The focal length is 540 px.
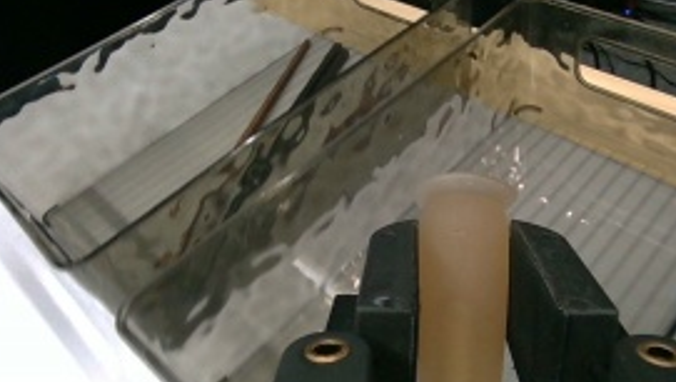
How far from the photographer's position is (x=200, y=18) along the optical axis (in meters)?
0.38

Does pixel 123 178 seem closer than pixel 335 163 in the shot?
No

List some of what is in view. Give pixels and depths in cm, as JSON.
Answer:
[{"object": "tan handle", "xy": [460, 325], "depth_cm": 8.3}]

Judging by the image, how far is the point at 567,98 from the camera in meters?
0.31

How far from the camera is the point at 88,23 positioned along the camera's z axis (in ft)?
2.89

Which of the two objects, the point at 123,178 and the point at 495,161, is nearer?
the point at 495,161

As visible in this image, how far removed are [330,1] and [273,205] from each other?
0.846ft

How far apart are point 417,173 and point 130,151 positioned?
0.20 meters

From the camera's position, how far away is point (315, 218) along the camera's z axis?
0.25m

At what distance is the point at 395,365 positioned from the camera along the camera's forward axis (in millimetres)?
71

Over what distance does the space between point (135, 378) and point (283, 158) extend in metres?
0.13

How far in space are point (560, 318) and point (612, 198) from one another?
0.24 m

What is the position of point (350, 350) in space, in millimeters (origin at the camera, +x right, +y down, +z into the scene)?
(2, 20, 67)

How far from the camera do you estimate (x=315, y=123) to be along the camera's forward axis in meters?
0.28

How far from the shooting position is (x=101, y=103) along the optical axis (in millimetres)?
363

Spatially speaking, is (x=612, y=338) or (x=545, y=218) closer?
(x=612, y=338)

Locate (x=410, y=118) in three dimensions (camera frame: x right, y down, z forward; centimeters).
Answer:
(3.6, -3.5, 26.8)

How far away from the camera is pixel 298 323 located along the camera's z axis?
0.884 ft
